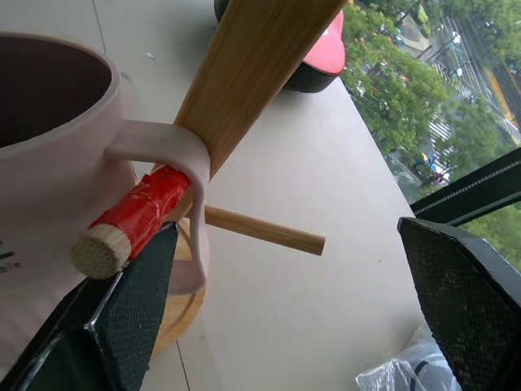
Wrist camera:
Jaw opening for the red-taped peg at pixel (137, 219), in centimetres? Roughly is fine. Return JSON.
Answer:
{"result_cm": 1}
